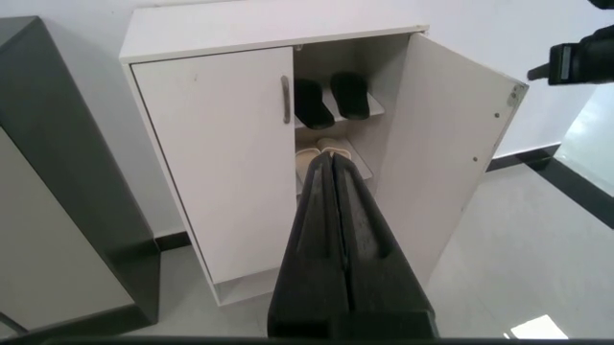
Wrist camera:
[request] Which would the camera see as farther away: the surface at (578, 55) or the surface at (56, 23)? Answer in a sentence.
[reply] Between the surface at (578, 55) and the surface at (56, 23), the more distant from the lens is the surface at (56, 23).
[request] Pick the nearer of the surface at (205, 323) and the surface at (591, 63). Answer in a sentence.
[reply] In the comparison between the surface at (205, 323) and the surface at (591, 63), the closer to the camera is the surface at (591, 63).
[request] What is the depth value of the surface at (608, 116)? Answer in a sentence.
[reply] Relative to the camera, the surface at (608, 116) sits at a depth of 1138 mm.
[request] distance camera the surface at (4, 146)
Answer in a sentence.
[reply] The estimated depth of the surface at (4, 146) from the camera is 407 mm.
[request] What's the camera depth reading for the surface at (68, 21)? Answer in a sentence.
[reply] The distance from the camera to the surface at (68, 21) is 537 mm.
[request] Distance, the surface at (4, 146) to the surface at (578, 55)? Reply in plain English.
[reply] Straight-line distance, the surface at (4, 146) to the surface at (578, 55): 735 mm.
